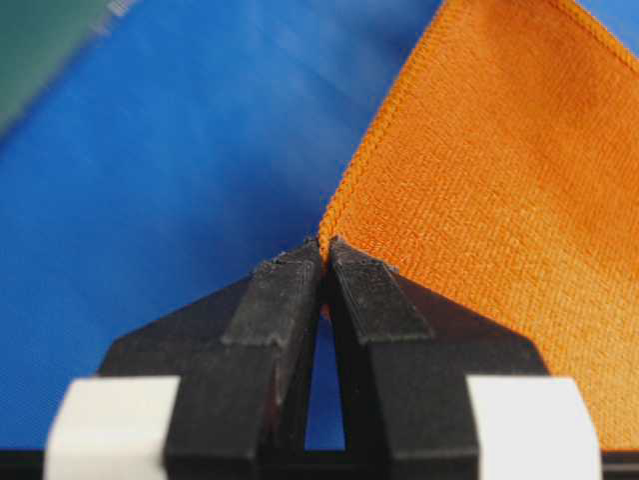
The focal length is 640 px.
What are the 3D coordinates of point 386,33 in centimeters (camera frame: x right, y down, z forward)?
(3.1, -8.1, 25.4)

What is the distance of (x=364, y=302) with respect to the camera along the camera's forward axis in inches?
4.44

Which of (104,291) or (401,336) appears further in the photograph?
(104,291)

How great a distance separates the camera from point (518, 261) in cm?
20.2

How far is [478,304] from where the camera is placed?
0.641 ft

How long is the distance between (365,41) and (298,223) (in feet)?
0.275

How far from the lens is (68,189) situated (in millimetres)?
227

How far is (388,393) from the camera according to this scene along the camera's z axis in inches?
3.39

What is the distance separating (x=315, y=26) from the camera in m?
0.256

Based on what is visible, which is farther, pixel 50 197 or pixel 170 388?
pixel 50 197

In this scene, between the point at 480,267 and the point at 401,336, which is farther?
the point at 480,267

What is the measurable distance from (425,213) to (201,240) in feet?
0.253

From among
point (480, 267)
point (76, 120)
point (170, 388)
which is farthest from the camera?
point (76, 120)

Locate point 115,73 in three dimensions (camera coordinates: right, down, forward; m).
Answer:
(-0.075, -0.063, 0.247)

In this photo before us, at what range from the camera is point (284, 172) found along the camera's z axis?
0.230 m

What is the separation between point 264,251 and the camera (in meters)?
0.217

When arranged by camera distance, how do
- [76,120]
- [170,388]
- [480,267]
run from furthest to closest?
[76,120], [480,267], [170,388]

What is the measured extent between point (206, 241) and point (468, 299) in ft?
0.294

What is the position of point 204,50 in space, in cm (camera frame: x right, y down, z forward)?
(-4.1, -7.3, 25.2)

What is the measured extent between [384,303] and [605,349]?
0.121 m

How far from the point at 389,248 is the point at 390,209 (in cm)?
1.2

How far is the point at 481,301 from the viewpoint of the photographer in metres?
0.196
